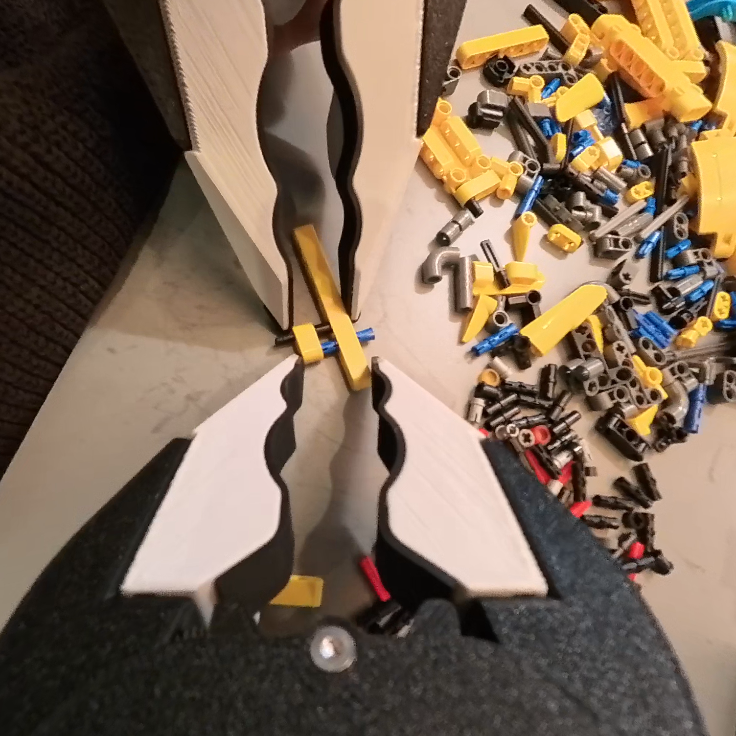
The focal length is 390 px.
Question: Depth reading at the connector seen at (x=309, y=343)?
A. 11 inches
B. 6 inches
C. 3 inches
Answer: B. 6 inches

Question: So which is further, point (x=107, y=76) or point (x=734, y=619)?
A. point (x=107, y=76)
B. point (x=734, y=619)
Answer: B. point (x=734, y=619)

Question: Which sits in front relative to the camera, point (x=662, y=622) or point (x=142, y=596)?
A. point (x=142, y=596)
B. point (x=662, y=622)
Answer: A. point (x=142, y=596)

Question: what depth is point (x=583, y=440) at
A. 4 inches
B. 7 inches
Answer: B. 7 inches

